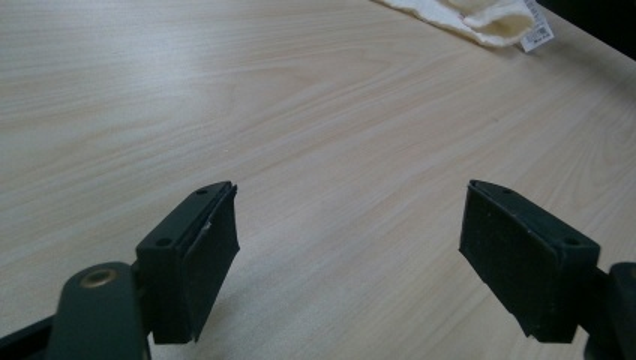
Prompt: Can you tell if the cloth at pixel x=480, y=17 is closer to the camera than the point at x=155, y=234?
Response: no

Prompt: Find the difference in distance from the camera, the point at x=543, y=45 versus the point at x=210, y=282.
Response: Roughly 320 mm farther from the camera.

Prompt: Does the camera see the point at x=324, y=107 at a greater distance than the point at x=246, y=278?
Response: yes

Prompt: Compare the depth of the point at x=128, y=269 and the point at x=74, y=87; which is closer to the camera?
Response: The point at x=128, y=269, by the look of it.

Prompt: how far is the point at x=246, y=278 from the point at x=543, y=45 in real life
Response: Looks like 458 mm.

